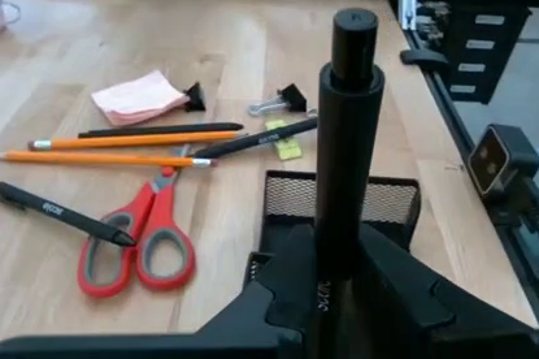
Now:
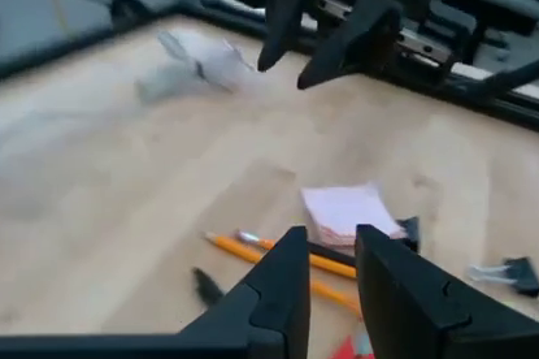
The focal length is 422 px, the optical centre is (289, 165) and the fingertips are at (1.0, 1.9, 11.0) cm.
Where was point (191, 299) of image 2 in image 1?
out of view
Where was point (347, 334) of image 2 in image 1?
[145, 181]
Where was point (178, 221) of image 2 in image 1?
out of view
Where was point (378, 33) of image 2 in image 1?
out of view
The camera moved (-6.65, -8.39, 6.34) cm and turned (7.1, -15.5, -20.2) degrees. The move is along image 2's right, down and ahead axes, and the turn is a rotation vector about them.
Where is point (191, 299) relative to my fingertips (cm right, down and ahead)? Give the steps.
Same point in image 1: out of view, so can't triangulate
Estimated depth ≈ 29.4 cm
Right of the camera = (x - centre x) × depth / focal length = (191 - 289) × 29.4 / 422 = -6.8 cm
Down from the camera = (y - centre y) × depth / focal length = (299 - 165) × 29.4 / 422 = 9.3 cm
Offset = (right, down, depth) - fingertips = (-6.8, 9.3, 29.4) - (1.0, 1.9, 11.0) = (-7.8, 7.4, 18.4) cm
Would closing now pinch that exact spot? no
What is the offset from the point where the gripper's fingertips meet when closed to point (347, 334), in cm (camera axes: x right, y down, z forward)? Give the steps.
Same point in image 1: (145, 181)
Lens distortion: small
Corrected for the turn = (145, 181) rotated by (-7.1, 15.5, 20.2) degrees = (256, 202)
Shift in y = 202 - 334 = -132 px
Pixels from centre = 202 - 165 = 37 px
Depth = (focal length × move down - pixels from centre × move ahead) / shift = (422 × (-8.39) - 37 × 6.34) / (-132) = (-3540.58 - 234.58) / (-132) = -3775.16 / (-132) = 28.6 cm
Right of the camera = (x - centre x) × depth / focal length = (347 - 289) × 28.6 / 422 = 3.9 cm
Down from the camera = (y - centre y) × depth / focal length = (334 - 165) × 28.6 / 422 = 11.5 cm
Offset = (right, down, depth) - fingertips = (3.9, 11.5, 28.6) - (1.0, 1.9, 11.0) = (2.9, 9.6, 17.6) cm
Would closing now pinch that exact spot? no
